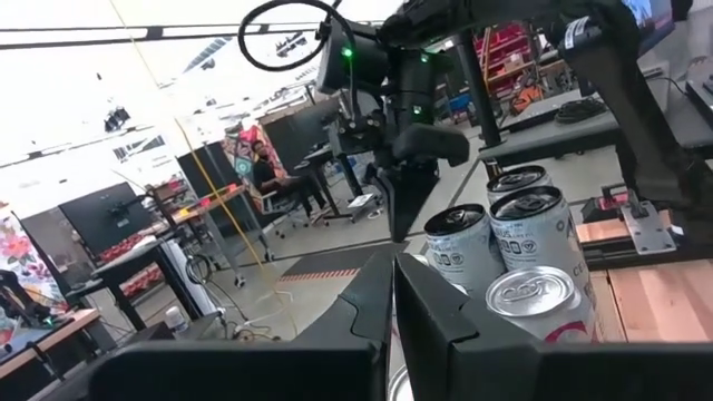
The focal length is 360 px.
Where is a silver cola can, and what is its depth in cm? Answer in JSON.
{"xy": [461, 240], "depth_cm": 28.3}
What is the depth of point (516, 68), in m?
4.532
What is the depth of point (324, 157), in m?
4.408
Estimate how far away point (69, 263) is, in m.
3.420
